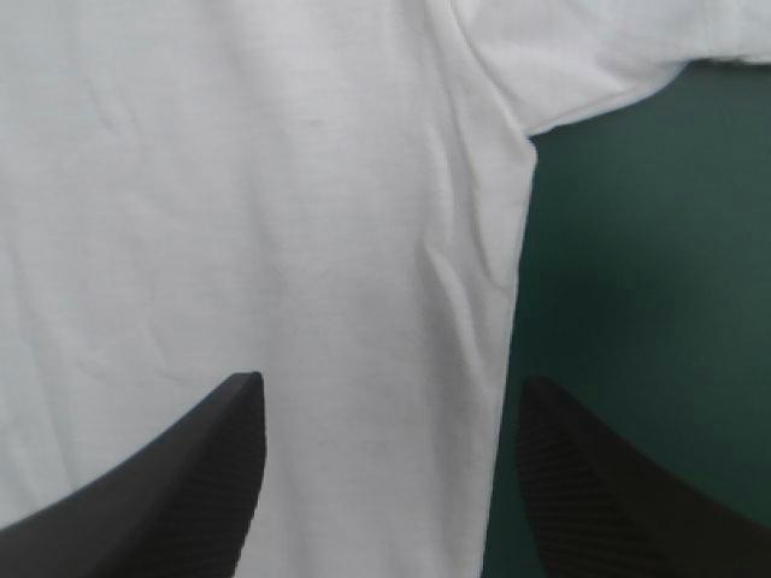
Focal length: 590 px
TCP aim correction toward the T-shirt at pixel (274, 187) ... 3.3 centimetres to the left, 3.3 centimetres up
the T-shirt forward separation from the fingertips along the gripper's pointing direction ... 6.4 centimetres
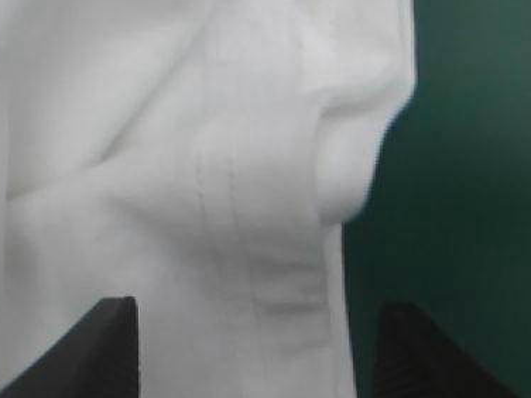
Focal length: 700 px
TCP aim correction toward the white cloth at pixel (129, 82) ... 2.7 centimetres to the left, 3.8 centimetres up
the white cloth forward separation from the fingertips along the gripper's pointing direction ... 4.2 centimetres
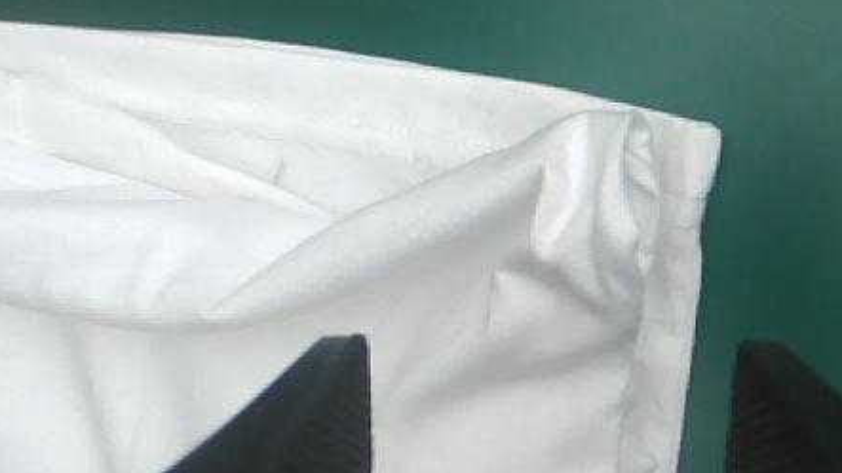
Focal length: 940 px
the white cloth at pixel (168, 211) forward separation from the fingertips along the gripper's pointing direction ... 10.7 centimetres
